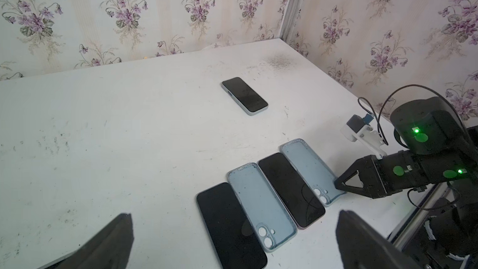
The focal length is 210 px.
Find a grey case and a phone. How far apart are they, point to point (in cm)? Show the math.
Grey case: at (268, 215), depth ≈ 39.2 cm
Phone: at (243, 258), depth ≈ 33.5 cm
Gap across the image ≈ 6.0 cm
Depth gap = 39.2 - 33.5 = 5.7 cm
Straight-line distance = sqrt(gap across the image^2 + depth gap^2) = sqrt(6.0^2 + 5.7^2) = 8.3 cm
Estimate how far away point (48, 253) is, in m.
0.30
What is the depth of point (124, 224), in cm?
8.9
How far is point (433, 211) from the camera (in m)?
0.45
